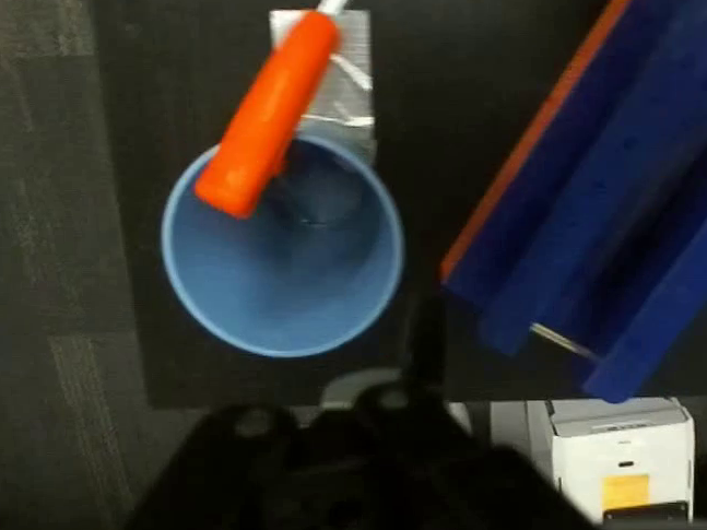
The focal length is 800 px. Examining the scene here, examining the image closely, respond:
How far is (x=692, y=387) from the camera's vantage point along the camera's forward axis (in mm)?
459

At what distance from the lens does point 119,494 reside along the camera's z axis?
1.59 meters

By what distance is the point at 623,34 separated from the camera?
38.5 centimetres

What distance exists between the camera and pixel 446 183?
0.44 metres

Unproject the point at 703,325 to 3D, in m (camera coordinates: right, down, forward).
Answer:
(0.207, 0.035, 0.451)

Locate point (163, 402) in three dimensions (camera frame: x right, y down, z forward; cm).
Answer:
(-11.0, 8.2, 49.5)

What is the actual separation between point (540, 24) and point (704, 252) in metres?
0.15

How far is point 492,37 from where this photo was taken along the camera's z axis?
41.8 cm

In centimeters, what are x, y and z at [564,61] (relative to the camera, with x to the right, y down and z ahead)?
(11.1, -10.8, 41.9)

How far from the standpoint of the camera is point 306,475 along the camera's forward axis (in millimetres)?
106

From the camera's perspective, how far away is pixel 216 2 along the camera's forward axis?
1.400ft

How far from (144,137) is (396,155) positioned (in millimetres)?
130

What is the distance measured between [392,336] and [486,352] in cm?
5.8

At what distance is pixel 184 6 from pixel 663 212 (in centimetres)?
26.8

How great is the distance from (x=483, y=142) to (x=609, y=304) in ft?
0.37

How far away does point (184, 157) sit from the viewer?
0.45 m

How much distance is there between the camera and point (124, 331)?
1.48 meters
